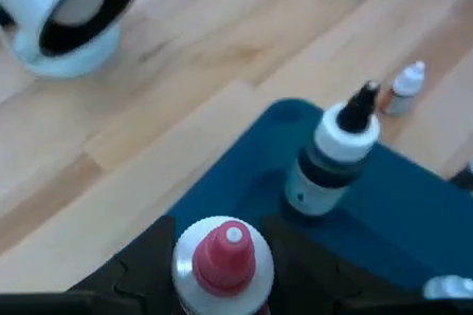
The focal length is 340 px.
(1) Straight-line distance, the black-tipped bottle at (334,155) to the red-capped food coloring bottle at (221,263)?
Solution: 12 cm
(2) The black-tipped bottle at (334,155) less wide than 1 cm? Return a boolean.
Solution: false
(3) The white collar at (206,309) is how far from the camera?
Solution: The depth is 8 cm.
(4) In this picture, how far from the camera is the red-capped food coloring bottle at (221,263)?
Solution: I'd say 8 cm.
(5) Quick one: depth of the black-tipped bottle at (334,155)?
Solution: About 17 cm from the camera.
